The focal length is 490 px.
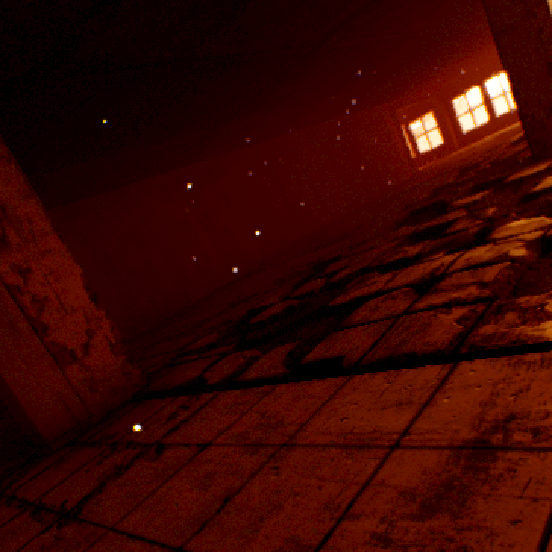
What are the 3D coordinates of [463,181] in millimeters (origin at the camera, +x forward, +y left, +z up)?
(7890, -3053, 1490)

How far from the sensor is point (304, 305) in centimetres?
467

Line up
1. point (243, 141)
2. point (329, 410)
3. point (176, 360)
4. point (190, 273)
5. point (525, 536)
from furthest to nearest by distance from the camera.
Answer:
point (243, 141) → point (190, 273) → point (176, 360) → point (329, 410) → point (525, 536)

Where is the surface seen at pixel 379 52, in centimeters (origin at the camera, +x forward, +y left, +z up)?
(951, -198, 405)

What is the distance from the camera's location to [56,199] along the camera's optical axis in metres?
8.73

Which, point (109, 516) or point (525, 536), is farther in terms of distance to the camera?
point (109, 516)

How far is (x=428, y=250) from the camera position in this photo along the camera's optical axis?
394 cm

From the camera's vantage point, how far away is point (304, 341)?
3509 mm

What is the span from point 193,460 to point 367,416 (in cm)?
91

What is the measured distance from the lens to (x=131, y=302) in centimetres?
983

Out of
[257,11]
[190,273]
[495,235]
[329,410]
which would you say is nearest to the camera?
[329,410]

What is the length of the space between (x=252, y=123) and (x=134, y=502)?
359 inches

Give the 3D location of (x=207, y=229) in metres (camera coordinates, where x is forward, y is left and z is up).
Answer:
(11.47, 1.51, 0.97)

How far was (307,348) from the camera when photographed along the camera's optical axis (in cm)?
329

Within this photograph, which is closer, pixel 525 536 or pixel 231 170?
pixel 525 536

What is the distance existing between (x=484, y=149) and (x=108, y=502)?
13.9 m

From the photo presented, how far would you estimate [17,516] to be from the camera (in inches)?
104

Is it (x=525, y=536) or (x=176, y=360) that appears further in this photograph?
(x=176, y=360)

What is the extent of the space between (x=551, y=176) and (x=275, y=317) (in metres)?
3.09

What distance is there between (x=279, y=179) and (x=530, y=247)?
10.8 m

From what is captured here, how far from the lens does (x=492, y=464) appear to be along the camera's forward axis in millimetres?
1183

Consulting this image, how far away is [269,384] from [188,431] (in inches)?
21.5

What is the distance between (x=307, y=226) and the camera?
1368cm
